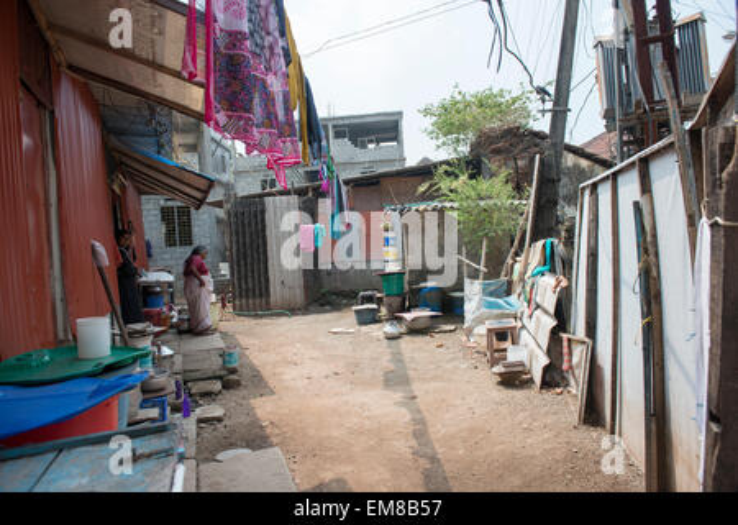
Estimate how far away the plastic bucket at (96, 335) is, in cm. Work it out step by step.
Edge pixels: (93, 316), (93, 359)
Actual span ≈ 21.2 cm
Span in pixels = 359 - 316 = 43 px
Focal length ≈ 460 px
Distance from the camera = focal length · actual span / span in pixels = 460 · 21.2 / 43 = 226.8 cm
